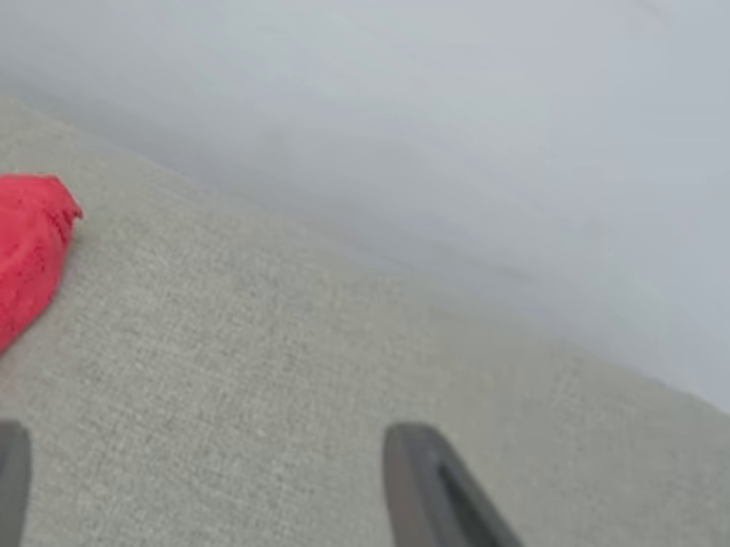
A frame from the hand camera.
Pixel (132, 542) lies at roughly 10in from the camera.
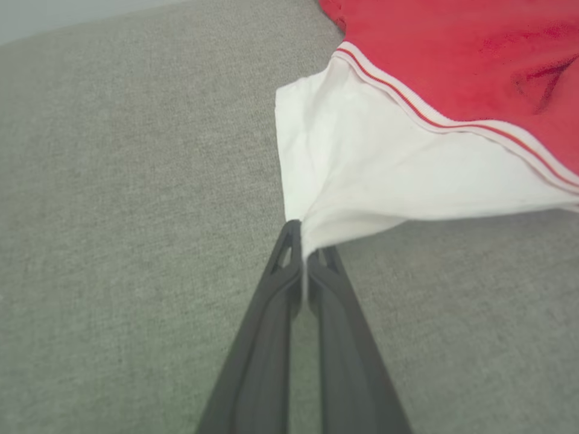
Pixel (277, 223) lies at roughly 6in from the camera.
